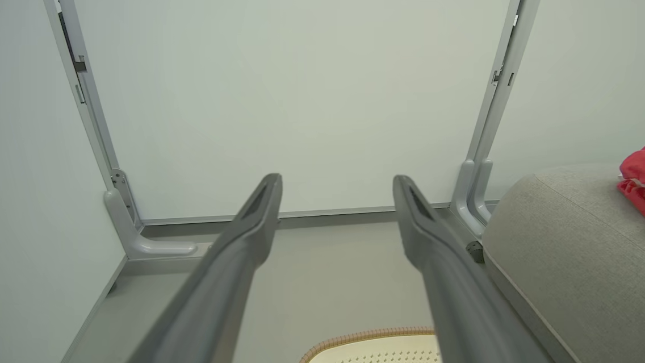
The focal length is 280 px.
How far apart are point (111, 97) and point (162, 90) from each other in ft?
0.366

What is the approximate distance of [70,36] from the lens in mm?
527

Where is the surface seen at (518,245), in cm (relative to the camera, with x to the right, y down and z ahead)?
(40.9, 13.4, 57.3)

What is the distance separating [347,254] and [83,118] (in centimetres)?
67.5

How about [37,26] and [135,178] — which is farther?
[135,178]

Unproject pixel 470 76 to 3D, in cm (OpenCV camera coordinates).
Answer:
(38.8, -27.4, 70.4)

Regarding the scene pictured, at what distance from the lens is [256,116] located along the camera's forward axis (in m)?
0.674

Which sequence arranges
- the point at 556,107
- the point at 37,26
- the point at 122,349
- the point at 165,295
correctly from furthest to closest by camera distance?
the point at 556,107
the point at 165,295
the point at 122,349
the point at 37,26

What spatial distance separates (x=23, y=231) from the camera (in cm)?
38.8

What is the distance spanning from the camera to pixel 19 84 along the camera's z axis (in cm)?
37.3

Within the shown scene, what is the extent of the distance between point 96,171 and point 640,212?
0.981m

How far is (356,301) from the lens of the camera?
672mm

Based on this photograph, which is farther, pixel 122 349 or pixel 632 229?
pixel 122 349

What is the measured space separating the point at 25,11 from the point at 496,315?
62.7 centimetres

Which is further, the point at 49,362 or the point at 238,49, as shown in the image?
the point at 238,49

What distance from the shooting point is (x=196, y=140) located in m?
0.680

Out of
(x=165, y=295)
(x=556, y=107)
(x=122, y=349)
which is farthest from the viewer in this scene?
(x=556, y=107)

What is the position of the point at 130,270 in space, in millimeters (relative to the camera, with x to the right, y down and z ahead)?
(-485, 225, 714)

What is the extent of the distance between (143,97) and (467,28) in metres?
0.769

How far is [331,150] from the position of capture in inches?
29.55

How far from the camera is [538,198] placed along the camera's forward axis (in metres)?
0.542

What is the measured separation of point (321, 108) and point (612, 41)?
0.854m

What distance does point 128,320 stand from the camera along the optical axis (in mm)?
616
